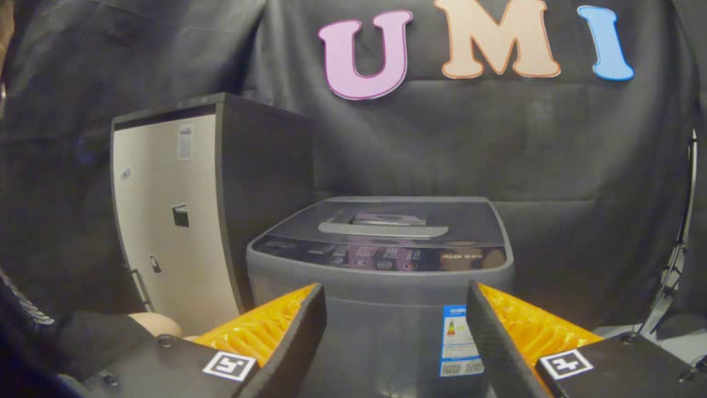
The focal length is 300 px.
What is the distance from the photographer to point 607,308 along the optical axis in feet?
2.173

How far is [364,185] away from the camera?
878 millimetres

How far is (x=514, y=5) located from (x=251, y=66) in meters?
0.928

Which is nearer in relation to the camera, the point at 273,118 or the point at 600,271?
the point at 273,118

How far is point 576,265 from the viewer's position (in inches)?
26.98

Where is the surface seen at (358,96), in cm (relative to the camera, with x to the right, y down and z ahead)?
(0.8, -33.4, 82.6)

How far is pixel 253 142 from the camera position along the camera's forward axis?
44.6 cm

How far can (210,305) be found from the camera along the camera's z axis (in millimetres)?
445

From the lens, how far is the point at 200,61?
0.906 m

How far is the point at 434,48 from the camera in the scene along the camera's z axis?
2.356 ft

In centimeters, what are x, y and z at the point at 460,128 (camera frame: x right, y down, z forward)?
(28.0, -21.4, 74.5)

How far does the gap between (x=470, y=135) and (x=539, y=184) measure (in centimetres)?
24.1

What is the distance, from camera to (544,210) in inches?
27.39

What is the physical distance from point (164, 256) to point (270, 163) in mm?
279

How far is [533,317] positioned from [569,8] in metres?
0.974

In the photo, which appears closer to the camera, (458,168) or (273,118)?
(273,118)

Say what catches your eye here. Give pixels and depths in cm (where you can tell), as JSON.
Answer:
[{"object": "tall cabinet", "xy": [175, 231], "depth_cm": 43.9}, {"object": "grey top-loading washing machine", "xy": [383, 305]}, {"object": "control strip", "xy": [378, 256]}]
